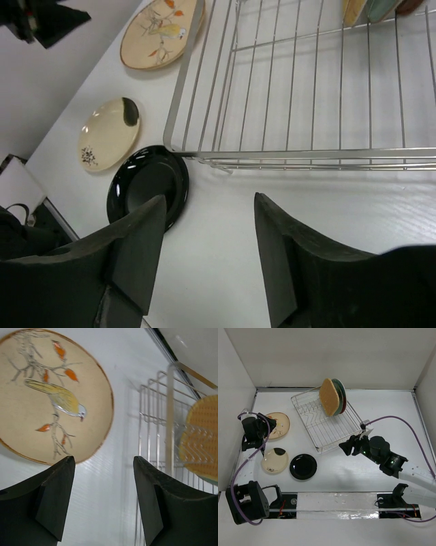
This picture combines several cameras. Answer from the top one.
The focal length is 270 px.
Prompt: how much left or right till im lined up with the black plate located at (146, 185)
(in inches)
Response: left 4.1

Prompt: tcp to the black plate located at (146, 185) along the approach axis, how far
(in inches) Number only.
Response: 6.4

